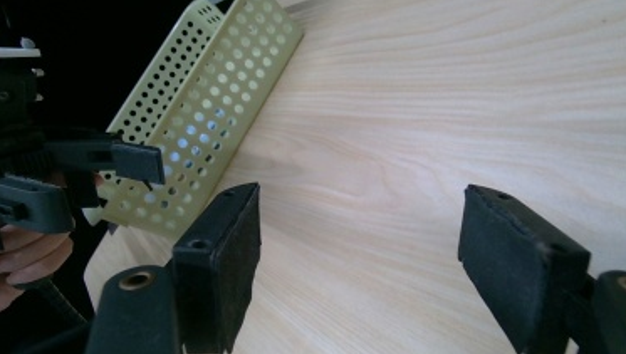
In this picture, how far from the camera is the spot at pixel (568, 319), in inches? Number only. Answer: 2.6
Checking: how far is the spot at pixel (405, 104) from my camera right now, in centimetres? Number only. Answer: 24.7
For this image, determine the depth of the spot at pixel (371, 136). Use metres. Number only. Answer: 0.255
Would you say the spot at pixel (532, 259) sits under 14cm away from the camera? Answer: Yes
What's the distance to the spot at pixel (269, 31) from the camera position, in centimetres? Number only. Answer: 38.9
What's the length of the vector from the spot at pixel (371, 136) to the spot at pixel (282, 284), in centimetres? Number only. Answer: 11.8
